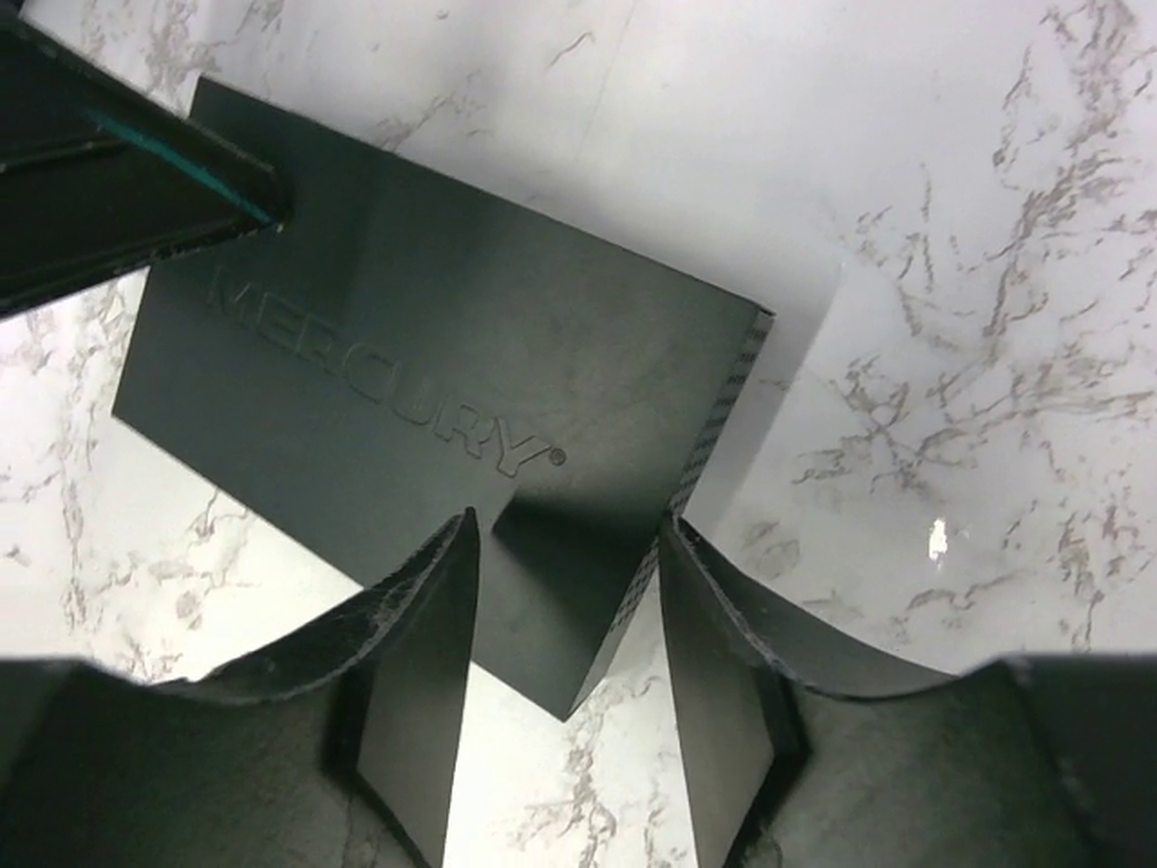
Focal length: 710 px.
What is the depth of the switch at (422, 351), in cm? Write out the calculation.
Real size ≈ 9.7 cm
Opposite edges: (333, 567), (488, 195)
Size in the image = √((488 − 333)² + (567 − 195)²) = 403 px
Distance from the camera = focal length × real size / size in the image = 710 × 9.7 / 403 = 17.1 cm
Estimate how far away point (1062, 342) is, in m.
0.136
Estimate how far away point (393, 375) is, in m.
0.165
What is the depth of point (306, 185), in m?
0.171
